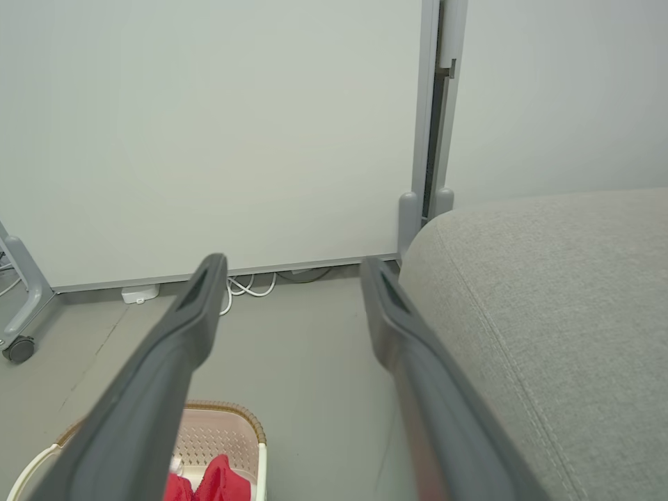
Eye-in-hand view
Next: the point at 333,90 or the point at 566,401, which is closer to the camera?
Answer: The nearer one is the point at 566,401.
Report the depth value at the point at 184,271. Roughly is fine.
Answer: About 0.83 m from the camera.
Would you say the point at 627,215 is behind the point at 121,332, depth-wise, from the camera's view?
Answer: No.
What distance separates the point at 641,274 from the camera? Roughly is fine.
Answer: Estimated at 0.32 m.
